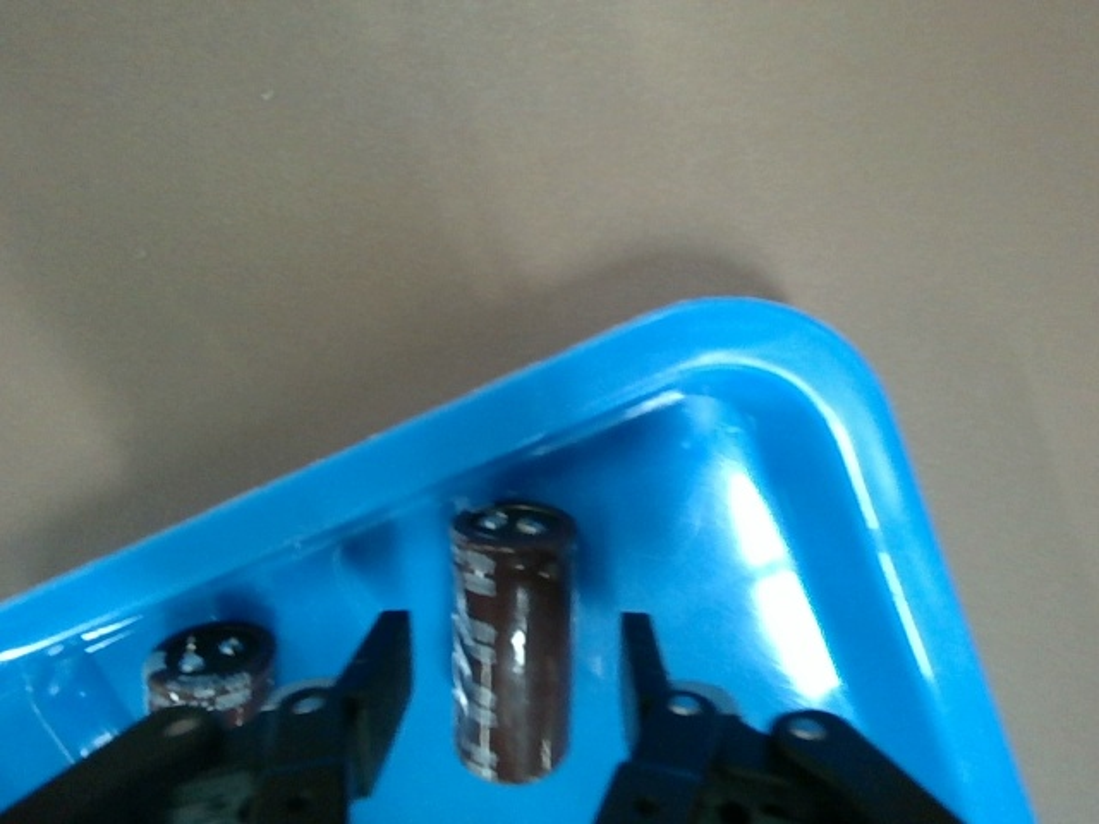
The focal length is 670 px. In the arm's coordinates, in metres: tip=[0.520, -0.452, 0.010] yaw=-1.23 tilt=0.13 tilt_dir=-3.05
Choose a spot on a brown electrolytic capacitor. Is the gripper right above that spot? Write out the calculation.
Brown electrolytic capacitor: at (512, 644)
Spot straight below the gripper: (513, 670)
Offset right in the picture ≈ 0.001 m
Offset up in the picture ≈ 0.014 m
Picture right, in the arm's axes = (cos(yaw), sin(yaw)) = (cos(-1.23), sin(-1.23)) = (0.334, -0.942)
Picture up, in the arm's axes = (-sin(yaw), cos(yaw)) = (0.942, 0.334)
Move = offset right * picture right + offset up * picture up = 0.001 * (0.334, -0.942) + 0.014 * (0.942, 0.334) = (0.014, 0.004) m
Target = tip + move = (0.520, -0.452) + (0.014, 0.004) = (0.534, -0.448) m
Length of the move = sqrt(0.014^2 + 0.004^2) = 0.015 m
Lined up (within 0.02 m)? 0.015 < 0.02, so yes
